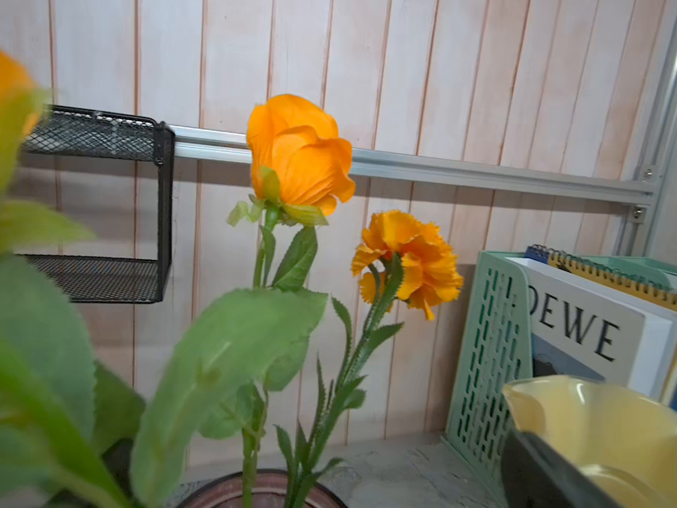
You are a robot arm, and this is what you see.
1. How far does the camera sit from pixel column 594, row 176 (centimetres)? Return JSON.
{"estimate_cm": 61.7}
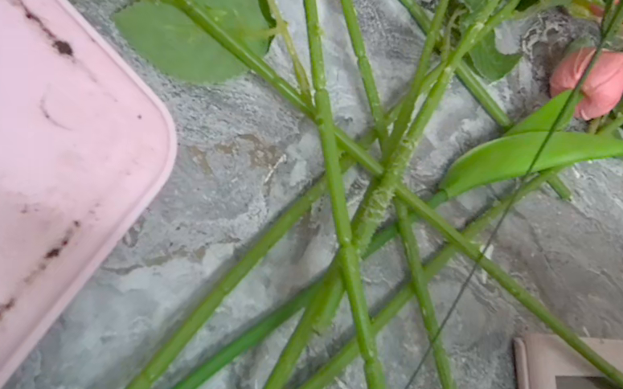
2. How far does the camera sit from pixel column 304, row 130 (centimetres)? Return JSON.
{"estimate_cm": 22.0}
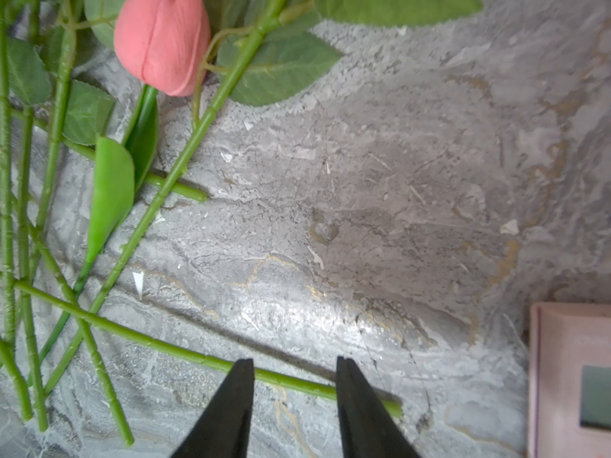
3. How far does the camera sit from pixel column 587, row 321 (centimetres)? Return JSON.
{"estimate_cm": 9.1}
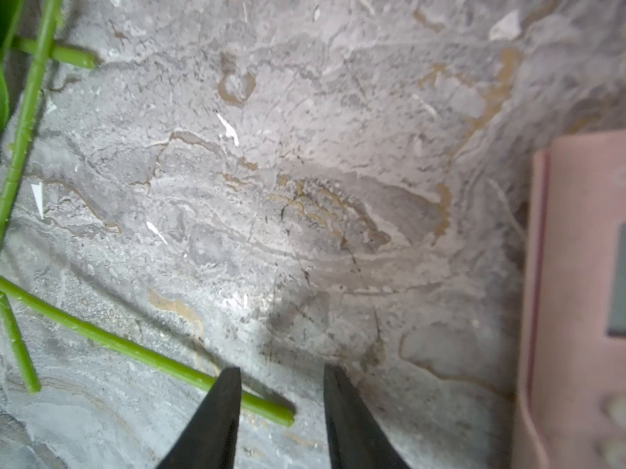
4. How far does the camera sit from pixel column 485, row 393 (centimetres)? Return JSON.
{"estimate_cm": 8.8}
